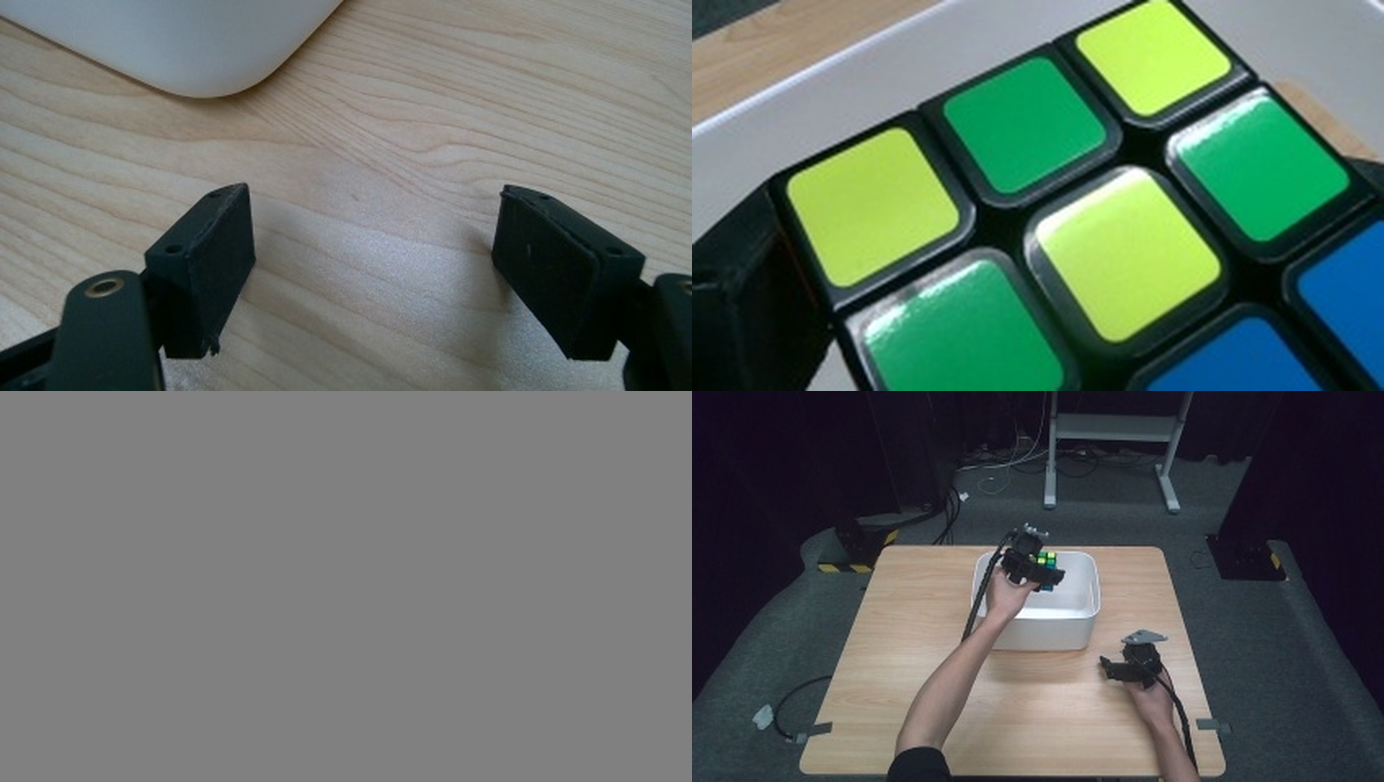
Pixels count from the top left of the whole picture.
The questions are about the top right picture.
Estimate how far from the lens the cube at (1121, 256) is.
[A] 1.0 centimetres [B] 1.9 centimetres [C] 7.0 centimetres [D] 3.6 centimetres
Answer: [C]
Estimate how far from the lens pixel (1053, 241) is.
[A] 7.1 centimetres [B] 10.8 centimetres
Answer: [A]
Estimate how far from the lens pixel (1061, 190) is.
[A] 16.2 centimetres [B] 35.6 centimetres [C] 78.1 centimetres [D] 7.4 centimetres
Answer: [D]
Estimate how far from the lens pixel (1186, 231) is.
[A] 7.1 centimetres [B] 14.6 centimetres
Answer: [A]
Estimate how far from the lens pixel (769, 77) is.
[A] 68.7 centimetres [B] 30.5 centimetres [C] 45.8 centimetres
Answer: [B]
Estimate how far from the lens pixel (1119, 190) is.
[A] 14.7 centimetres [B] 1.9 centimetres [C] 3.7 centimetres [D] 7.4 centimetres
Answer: [D]
